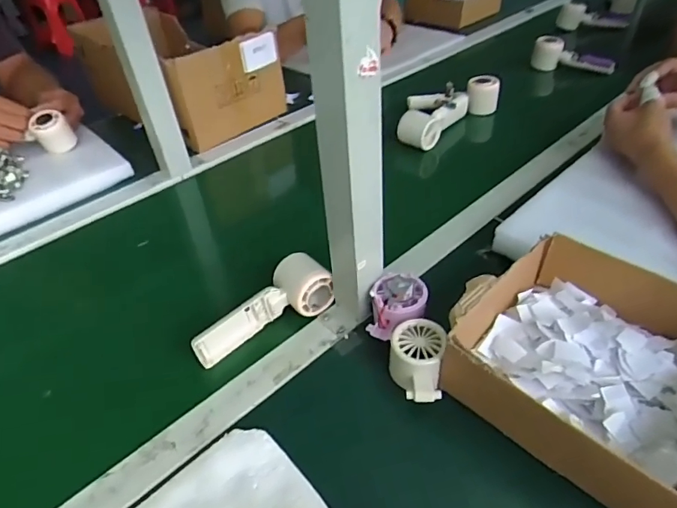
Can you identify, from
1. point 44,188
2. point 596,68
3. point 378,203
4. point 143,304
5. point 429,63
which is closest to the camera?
point 378,203

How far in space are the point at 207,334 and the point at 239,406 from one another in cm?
7.9

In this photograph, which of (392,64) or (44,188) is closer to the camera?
(44,188)

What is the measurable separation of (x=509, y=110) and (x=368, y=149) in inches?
31.20

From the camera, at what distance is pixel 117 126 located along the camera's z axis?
98.0 cm

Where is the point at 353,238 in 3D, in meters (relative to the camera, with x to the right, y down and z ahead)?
(0.014, -0.015, 0.445)

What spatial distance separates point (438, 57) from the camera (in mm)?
1066

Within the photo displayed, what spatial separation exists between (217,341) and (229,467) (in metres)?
0.135

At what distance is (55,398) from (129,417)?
12.4 cm

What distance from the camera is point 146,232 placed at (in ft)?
2.597

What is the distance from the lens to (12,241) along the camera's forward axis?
0.678 meters

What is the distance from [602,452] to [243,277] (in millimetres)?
735

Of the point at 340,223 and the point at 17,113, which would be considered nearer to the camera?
the point at 340,223

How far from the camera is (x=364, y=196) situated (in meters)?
0.422

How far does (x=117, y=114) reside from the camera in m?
0.985

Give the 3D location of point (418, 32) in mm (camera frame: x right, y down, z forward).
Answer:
(209, -582, 1232)

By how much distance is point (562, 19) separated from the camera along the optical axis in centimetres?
113.3

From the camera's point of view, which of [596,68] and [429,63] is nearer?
[596,68]

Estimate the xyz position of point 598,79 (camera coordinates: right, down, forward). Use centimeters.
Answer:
(53.6, -35.9, 96.6)

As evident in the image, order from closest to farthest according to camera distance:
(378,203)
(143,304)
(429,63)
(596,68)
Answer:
(378,203) → (143,304) → (596,68) → (429,63)

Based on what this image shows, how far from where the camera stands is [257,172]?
0.894 meters

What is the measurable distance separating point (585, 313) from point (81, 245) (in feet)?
2.335

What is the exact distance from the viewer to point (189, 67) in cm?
74.4
